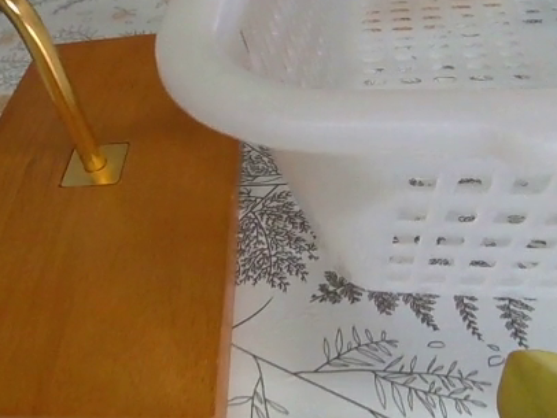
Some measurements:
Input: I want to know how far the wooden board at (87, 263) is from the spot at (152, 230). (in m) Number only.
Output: 0.026
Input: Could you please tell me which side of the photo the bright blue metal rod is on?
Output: Left, but it's gold, not blue.
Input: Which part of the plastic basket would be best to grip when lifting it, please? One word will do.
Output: Rim
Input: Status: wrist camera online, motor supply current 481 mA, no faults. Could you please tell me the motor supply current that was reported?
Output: 481 mA
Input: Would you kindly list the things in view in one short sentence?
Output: There is a white plastic basket, a wooden board with a curved gold metal rod, a leaf-patterned surface and part of a yellow-green object.
